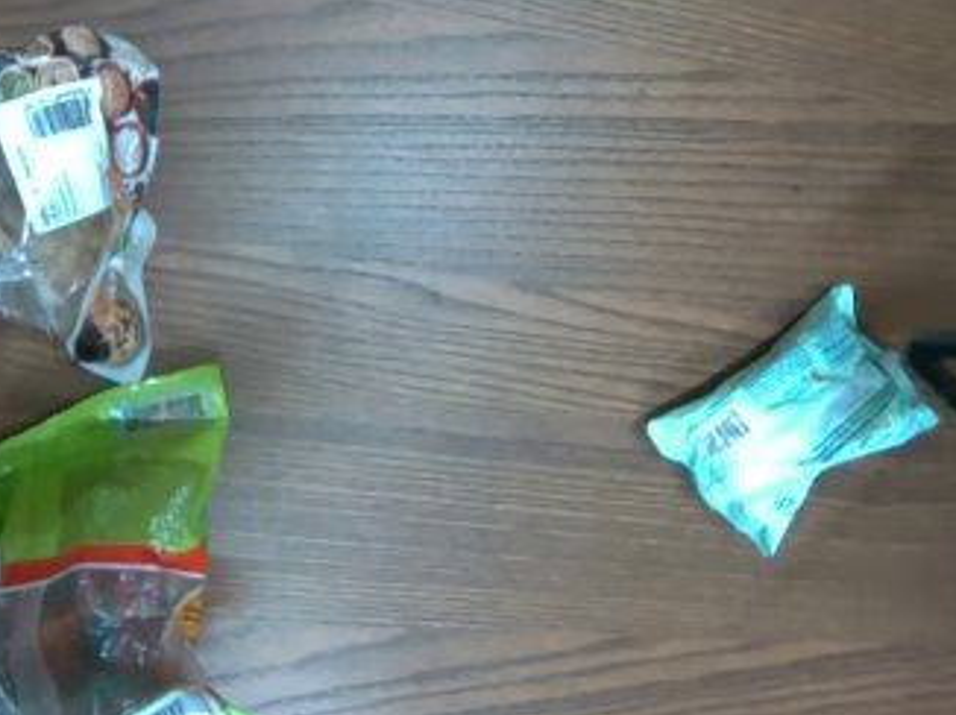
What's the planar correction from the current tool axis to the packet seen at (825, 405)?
right by 17.4 cm and down by 21.8 cm
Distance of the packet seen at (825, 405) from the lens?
47.1 cm
